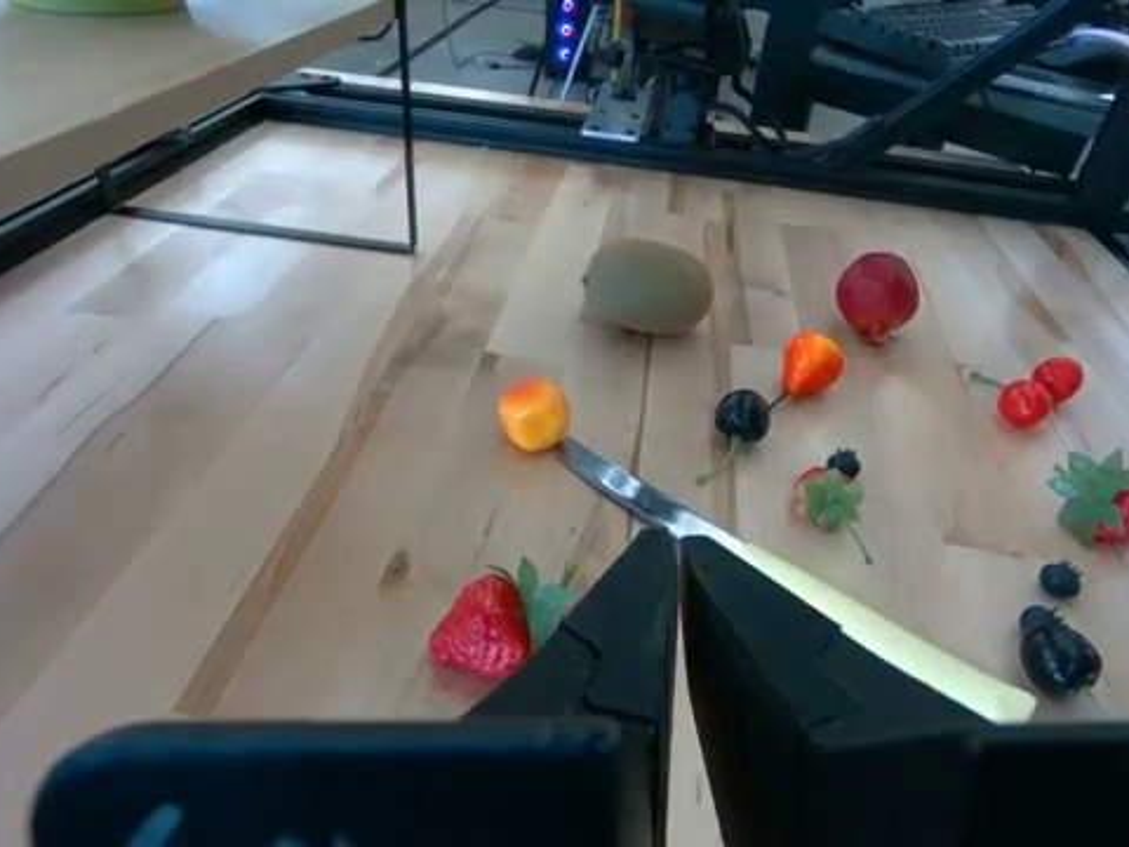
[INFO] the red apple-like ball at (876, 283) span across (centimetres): 4.7
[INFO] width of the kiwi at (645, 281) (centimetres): 4.9
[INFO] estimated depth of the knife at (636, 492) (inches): 12.6
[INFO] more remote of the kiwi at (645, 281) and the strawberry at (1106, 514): kiwi
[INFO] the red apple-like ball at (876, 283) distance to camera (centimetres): 43.7
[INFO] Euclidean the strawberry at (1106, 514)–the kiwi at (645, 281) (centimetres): 24.1
